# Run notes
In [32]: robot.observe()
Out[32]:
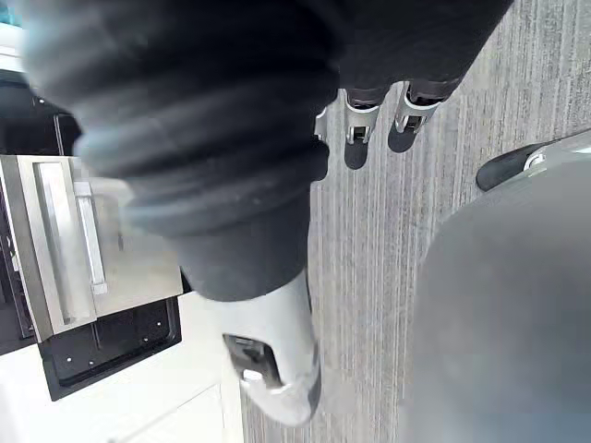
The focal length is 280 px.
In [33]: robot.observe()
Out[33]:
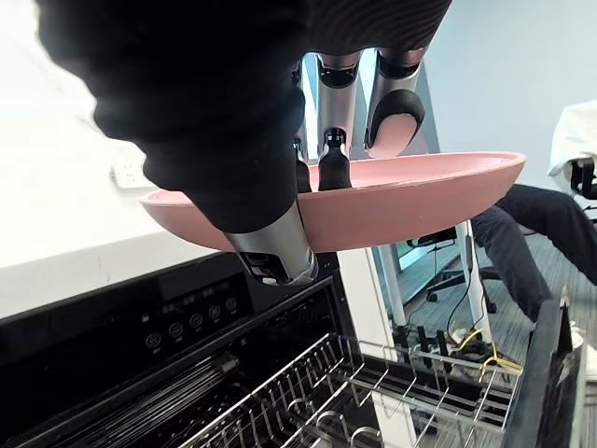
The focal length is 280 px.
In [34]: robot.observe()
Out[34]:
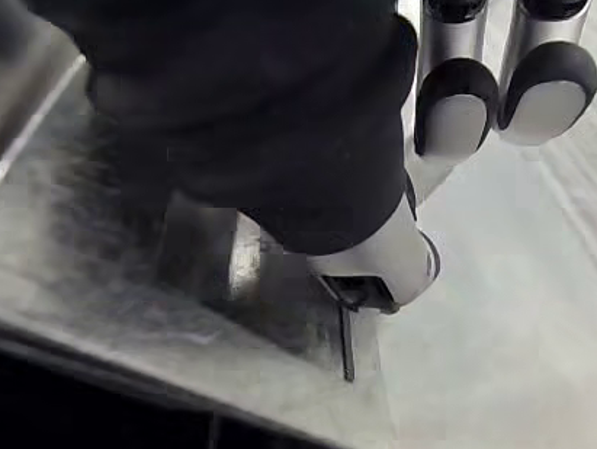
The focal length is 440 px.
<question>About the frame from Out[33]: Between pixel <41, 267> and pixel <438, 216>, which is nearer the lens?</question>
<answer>pixel <438, 216></answer>
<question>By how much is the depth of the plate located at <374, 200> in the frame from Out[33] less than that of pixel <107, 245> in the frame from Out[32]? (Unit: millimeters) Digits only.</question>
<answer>483</answer>
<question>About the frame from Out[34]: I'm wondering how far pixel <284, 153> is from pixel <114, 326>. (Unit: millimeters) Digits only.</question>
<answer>49</answer>
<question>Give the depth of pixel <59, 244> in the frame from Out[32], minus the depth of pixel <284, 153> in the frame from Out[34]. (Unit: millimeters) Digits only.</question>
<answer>429</answer>
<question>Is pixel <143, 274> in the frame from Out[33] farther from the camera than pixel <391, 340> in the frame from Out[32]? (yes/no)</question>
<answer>no</answer>
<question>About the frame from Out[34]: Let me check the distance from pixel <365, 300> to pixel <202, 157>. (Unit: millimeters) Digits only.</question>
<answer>88</answer>
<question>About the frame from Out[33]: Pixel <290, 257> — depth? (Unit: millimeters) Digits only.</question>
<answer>88</answer>
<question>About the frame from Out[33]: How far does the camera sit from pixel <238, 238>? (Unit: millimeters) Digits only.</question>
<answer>78</answer>
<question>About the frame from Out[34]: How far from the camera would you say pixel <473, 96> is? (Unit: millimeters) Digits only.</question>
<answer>103</answer>
